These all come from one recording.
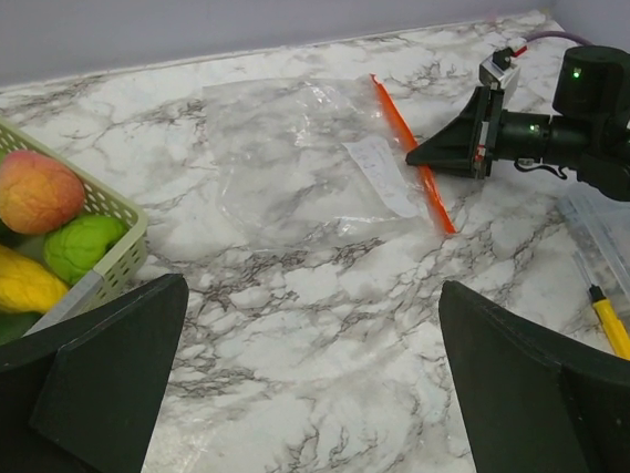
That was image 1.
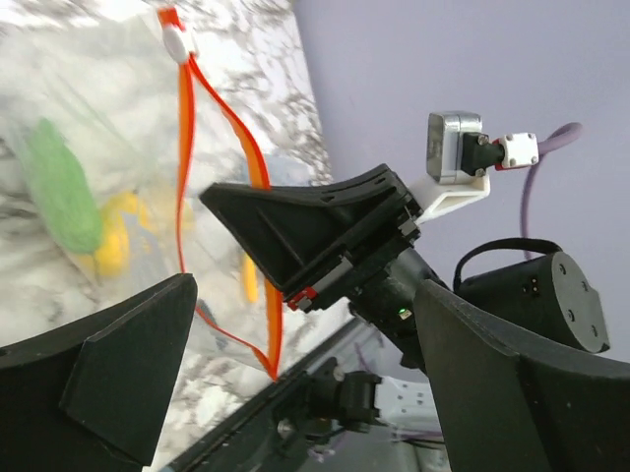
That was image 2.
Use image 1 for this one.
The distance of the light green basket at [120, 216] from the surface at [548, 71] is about 709 mm.
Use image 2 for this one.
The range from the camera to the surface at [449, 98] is 752 mm.
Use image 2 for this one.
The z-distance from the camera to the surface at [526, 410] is 68 mm.
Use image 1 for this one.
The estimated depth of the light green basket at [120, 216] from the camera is 397 mm.
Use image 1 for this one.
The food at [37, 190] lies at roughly 343 mm from the camera.
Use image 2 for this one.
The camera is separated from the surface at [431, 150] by 235 mm.
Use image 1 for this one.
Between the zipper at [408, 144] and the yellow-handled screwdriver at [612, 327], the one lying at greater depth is the zipper.
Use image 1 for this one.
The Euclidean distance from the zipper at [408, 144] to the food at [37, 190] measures 424 mm.
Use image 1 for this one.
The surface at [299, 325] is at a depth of 436 mm.
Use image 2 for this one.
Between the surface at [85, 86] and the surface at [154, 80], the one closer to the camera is the surface at [85, 86].
